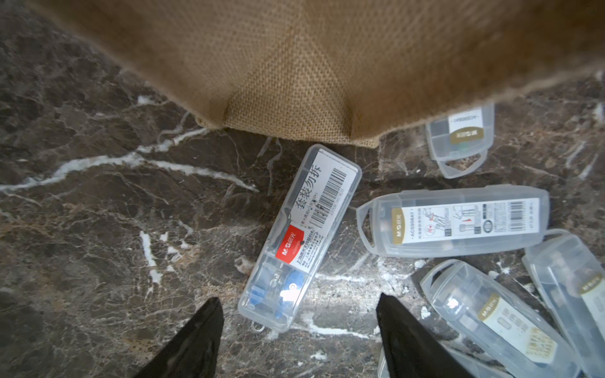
Which is at a greater distance from the camera, the point at (403, 293) or the point at (314, 264)? Tell me briefly. It would be the point at (403, 293).
How far does the camera sit from the point at (364, 259)? [inches] Tell me briefly. Around 6.6 inches.
If I'm looking through this camera, how far away is the point at (231, 160)? [inches] Tell me briefly. 6.2 inches.
Distance, the point at (314, 264) to the point at (62, 93)? [inches] Tell me briefly. Looks like 8.2 inches.
the depth at the point at (430, 257)? [inches] Tell me briefly. Looks like 6.1 inches.
Find the distance between the point at (62, 93) and the camera. [inches] Tell me briefly. I'd estimate 5.8 inches.
So how far away from us is the point at (163, 217) in this picture? [inches] Tell me briefly. It's 6.2 inches away.
